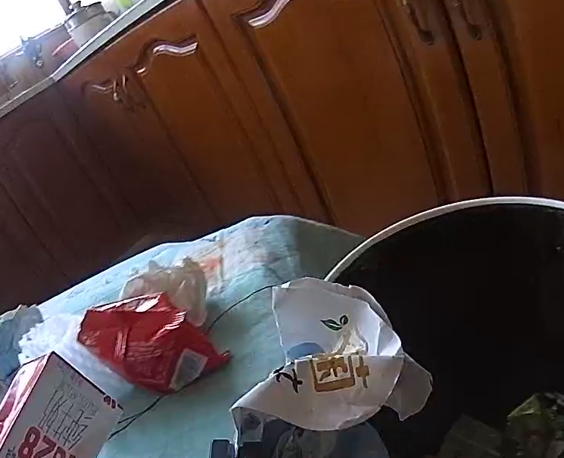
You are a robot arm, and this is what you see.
Query: Tell me the distance between point column 70, row 88 and point column 187, row 49.
Options: 1.21 m | 0.39 m | 0.68 m | 2.13 m
Result: 0.68 m
Query: I'm trying to figure out how much farther back point column 70, row 88 is than point column 331, row 146. Any idea?
Options: 0.54 m | 1.18 m
Result: 0.54 m
Query: Give me the range from the camera to point column 157, row 364.
Options: 0.15 m | 0.45 m | 0.26 m | 0.80 m
Result: 0.26 m
Query: distance from camera to point column 343, row 267?
Options: 0.27 m | 0.03 m | 0.07 m | 0.14 m
Result: 0.27 m
Query: How far back from the lens is point column 211, row 124?
Options: 1.64 m | 2.54 m | 1.06 m
Result: 1.06 m
Query: Please tell me the depth of point column 187, row 49 as seen from the camera.
Options: 0.19 m | 0.55 m | 0.94 m | 0.32 m
Result: 0.94 m
Query: Any idea how far point column 69, row 178 is from point column 157, row 364?
Options: 0.98 m | 2.14 m | 1.44 m
Result: 1.44 m
